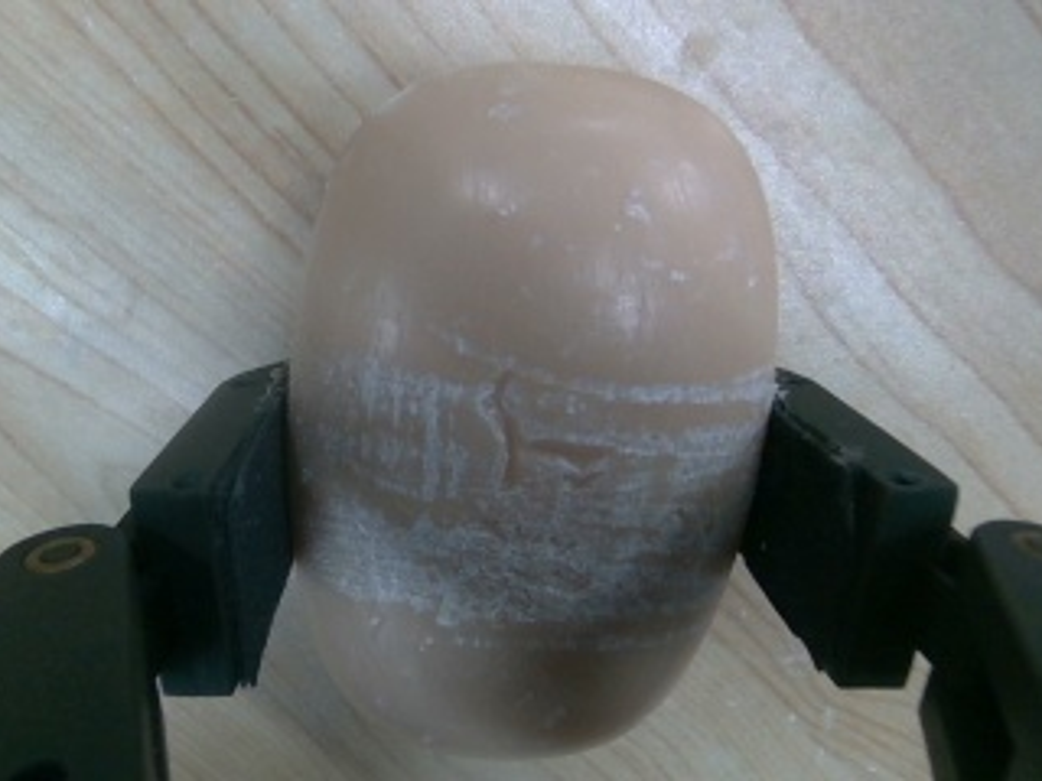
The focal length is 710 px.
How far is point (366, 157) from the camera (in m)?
0.068
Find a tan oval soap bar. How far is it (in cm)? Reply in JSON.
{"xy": [535, 408], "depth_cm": 6.2}
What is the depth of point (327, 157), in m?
0.092
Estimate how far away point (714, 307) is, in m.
0.063
